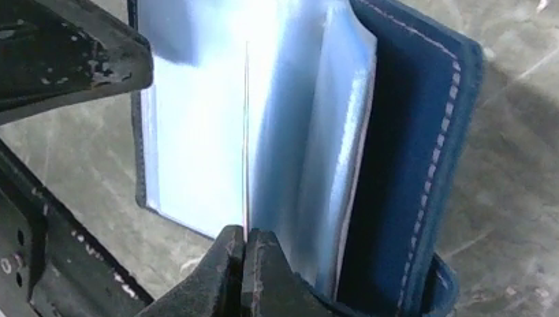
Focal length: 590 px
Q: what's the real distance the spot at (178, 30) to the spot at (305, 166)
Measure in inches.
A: roughly 2.5 in
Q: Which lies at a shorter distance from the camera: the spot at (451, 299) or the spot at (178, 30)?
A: the spot at (451, 299)
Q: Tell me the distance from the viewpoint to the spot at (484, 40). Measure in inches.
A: roughly 5.7 in
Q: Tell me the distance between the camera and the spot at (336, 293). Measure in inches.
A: roughly 6.3 in
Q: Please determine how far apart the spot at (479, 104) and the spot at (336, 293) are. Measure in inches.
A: roughly 2.4 in
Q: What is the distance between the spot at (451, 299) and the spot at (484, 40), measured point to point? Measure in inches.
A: roughly 2.5 in
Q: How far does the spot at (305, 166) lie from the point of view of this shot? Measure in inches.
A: roughly 6.7 in
